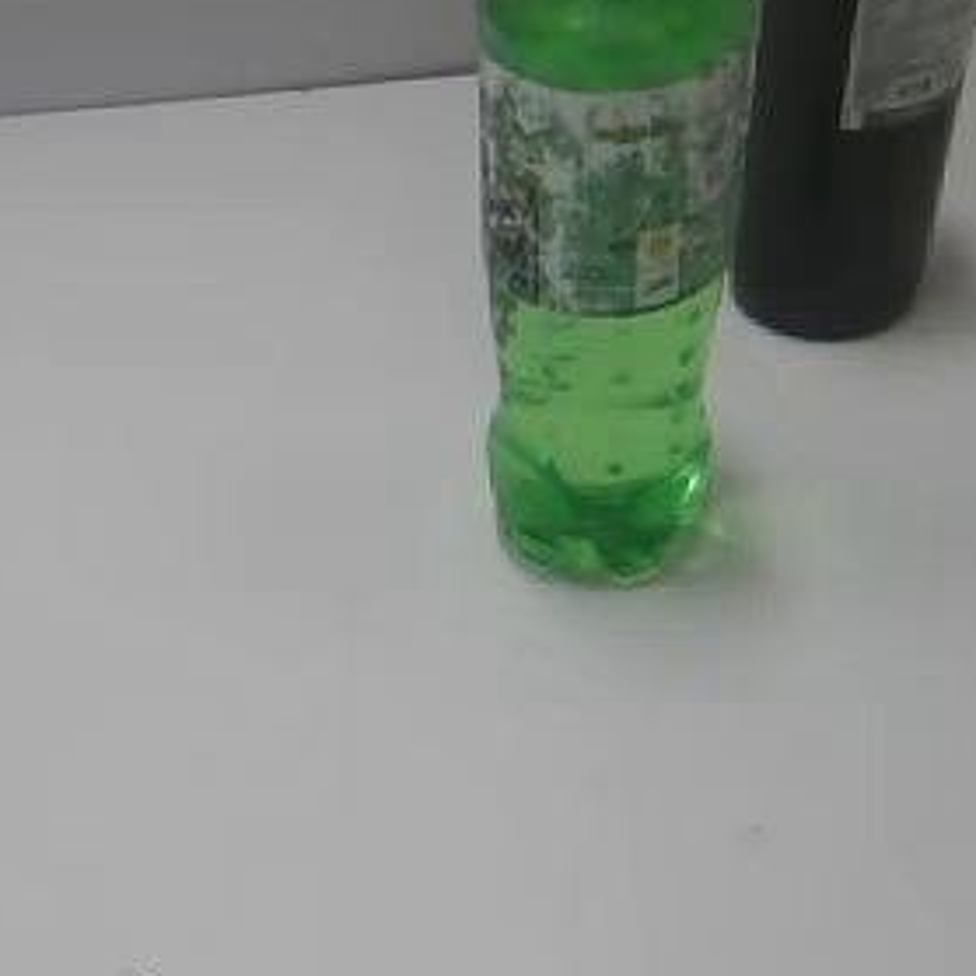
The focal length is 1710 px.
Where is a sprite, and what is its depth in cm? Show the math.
Location: (617, 250)
Edge pixels: (484, 253), (732, 253)
Apparent size = 732 - 484 = 248 px
Real size ≈ 5.7 cm
Distance = focal length * real size / apparent size = 1710 * 5.7 / 248 = 39.3 cm
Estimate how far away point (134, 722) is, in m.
0.462
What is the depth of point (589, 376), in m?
0.416
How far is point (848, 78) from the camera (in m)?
0.459
